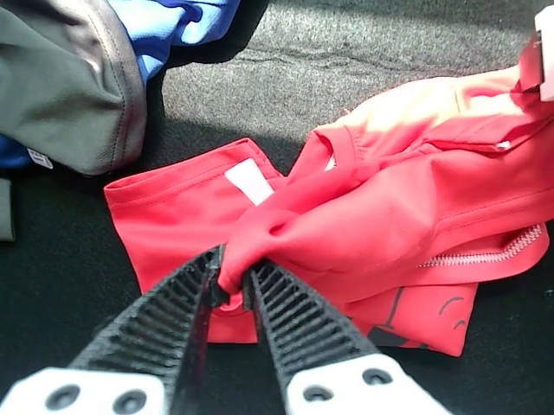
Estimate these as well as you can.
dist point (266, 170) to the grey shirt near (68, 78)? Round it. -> 13 centimetres
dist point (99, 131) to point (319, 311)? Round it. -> 19 centimetres
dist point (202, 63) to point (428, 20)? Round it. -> 15 centimetres
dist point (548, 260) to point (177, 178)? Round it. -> 23 centimetres
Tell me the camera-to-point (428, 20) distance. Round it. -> 24 centimetres
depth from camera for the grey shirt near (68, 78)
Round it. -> 23 centimetres
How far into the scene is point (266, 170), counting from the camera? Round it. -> 24 centimetres
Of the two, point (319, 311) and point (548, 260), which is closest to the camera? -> point (319, 311)
